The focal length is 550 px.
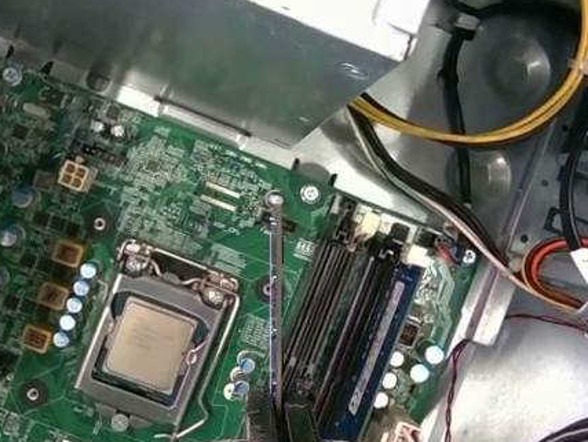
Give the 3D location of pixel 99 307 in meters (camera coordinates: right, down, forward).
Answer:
(-0.079, 0.035, 0.217)

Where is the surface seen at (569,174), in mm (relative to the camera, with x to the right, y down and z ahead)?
(89, -15, 184)

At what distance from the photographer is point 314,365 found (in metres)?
0.23

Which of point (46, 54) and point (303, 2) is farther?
point (46, 54)

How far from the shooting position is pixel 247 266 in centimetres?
22.8

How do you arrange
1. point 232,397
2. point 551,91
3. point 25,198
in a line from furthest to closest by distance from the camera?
point 551,91 → point 232,397 → point 25,198

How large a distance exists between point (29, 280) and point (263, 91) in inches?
5.34

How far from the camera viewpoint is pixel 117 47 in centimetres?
15.9

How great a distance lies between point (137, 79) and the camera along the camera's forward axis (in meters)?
0.20

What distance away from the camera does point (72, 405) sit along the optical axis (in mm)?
220

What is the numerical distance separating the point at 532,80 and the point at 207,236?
0.534 feet

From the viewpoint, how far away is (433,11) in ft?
0.81

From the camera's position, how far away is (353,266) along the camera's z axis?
229 millimetres

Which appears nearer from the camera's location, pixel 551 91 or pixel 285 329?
pixel 285 329

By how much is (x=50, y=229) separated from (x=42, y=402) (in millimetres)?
72

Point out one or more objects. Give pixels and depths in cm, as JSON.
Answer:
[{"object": "processor socket", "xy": [152, 343], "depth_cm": 21.8}]

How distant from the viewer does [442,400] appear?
0.25 m
